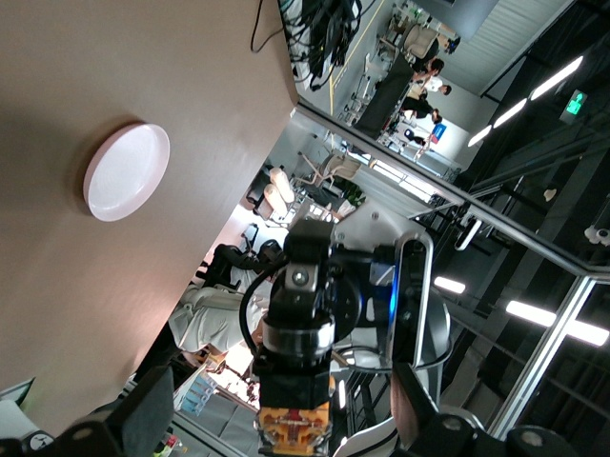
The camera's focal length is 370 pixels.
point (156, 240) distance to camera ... 36 inches.
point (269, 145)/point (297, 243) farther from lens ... Point (269, 145).
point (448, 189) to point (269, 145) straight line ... 25 inches.
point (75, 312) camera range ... 29 inches.
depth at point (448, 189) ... 47 inches.
